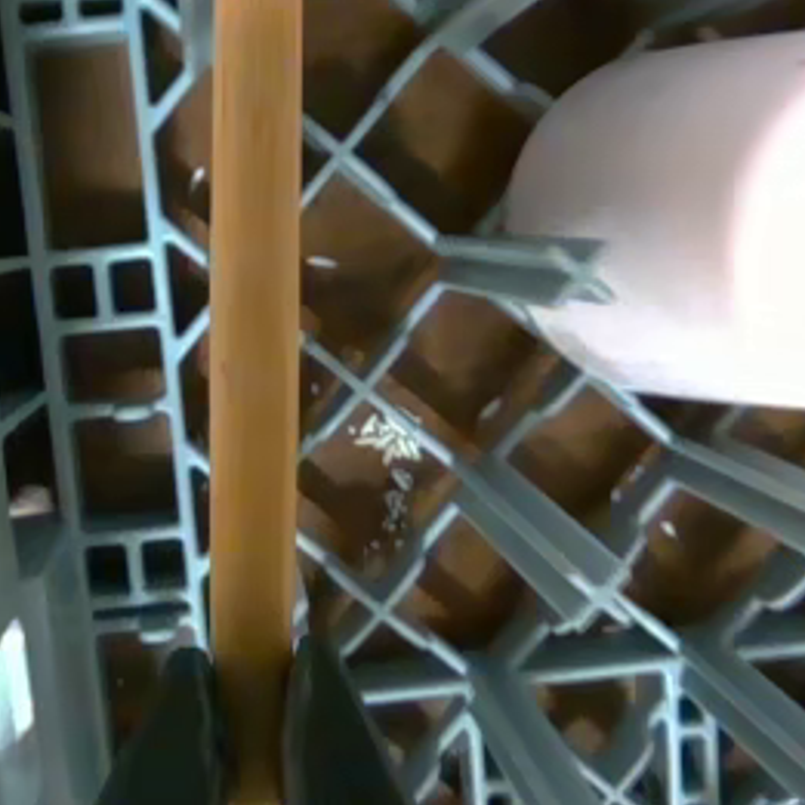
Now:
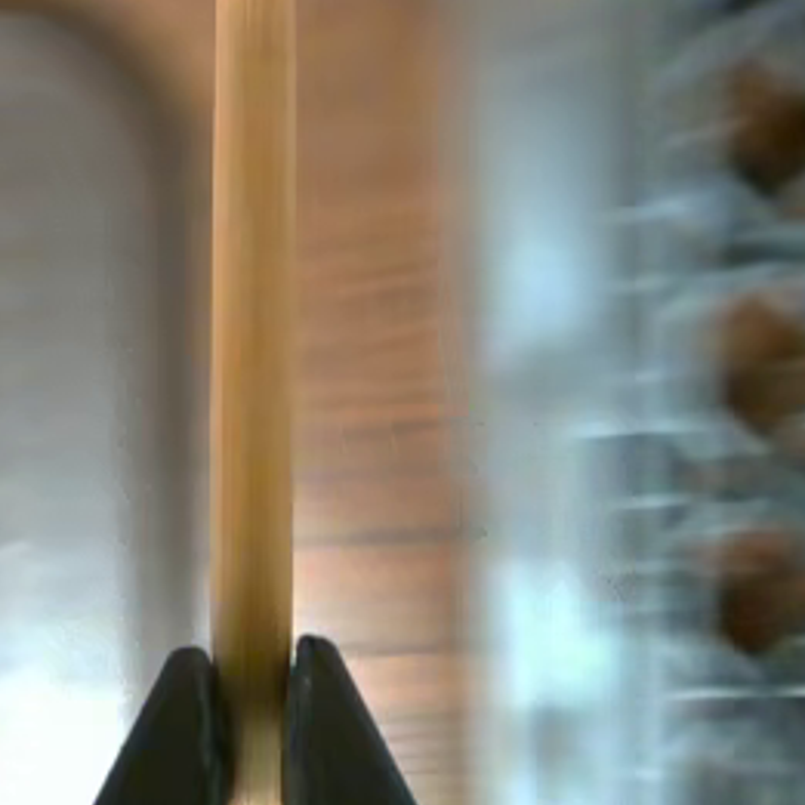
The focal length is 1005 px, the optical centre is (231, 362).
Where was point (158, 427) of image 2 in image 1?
out of view
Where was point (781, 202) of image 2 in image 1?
hidden
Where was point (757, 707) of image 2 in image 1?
hidden
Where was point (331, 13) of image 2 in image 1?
out of view
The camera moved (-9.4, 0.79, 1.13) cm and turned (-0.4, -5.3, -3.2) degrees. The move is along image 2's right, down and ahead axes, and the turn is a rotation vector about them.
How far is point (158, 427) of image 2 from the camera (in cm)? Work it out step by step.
Match in image 1: out of view, so can't triangulate
Estimated depth ≈ 24.9 cm
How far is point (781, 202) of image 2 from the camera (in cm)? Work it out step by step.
Match in image 1: hidden, so can't triangulate
Estimated depth ≈ 22.5 cm
